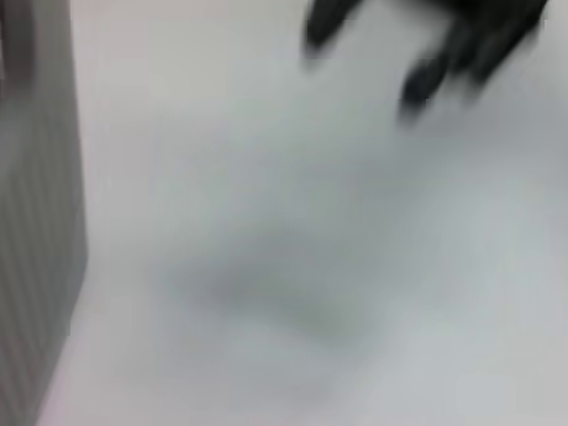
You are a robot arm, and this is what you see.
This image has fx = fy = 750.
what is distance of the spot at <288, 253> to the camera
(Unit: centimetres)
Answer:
approx. 39.9 centimetres
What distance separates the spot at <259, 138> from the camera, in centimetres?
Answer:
approx. 44.1 centimetres
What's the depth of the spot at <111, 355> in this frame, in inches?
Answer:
approx. 13.9 inches
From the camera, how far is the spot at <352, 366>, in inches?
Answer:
approx. 14.4 inches
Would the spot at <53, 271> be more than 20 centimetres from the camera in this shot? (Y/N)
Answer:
Y
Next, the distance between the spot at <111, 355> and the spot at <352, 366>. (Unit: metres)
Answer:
approx. 0.115 metres
